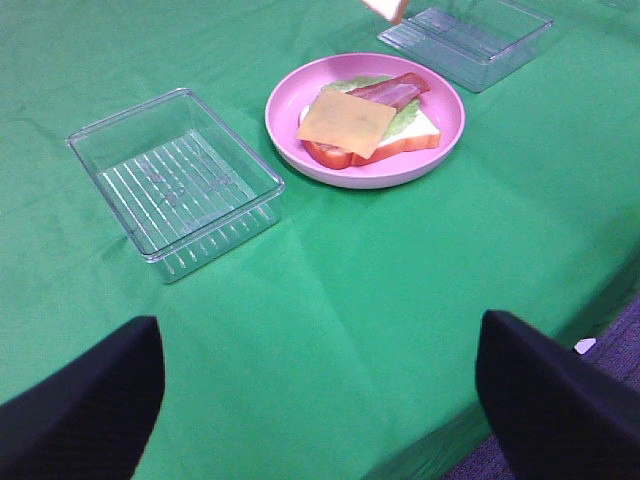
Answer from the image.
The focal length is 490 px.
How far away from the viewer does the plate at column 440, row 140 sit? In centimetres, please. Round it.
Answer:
51
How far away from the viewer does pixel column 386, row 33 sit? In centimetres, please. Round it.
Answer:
66
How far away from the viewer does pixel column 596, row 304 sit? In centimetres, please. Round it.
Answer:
43
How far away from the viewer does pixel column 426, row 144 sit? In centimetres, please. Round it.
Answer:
51
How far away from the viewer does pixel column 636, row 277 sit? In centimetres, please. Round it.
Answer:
47
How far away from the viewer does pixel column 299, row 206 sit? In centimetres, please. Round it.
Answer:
48
